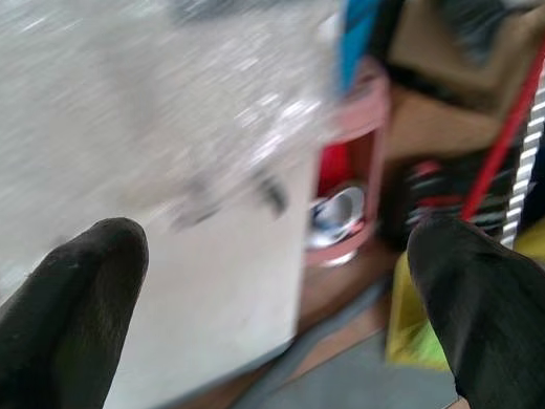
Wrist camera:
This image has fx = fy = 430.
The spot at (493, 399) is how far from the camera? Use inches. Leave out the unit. 2.9
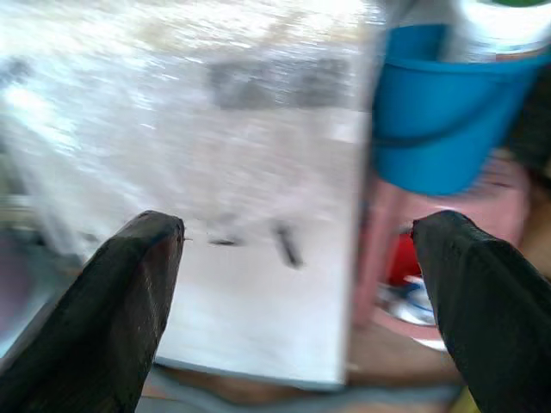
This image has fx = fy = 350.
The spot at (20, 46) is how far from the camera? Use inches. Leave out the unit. 14.4
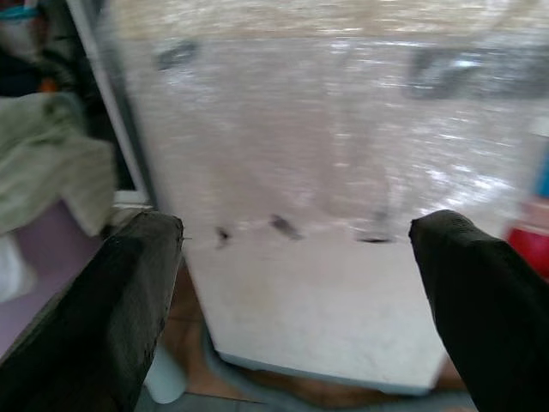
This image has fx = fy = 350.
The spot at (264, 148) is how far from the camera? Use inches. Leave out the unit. 16.1
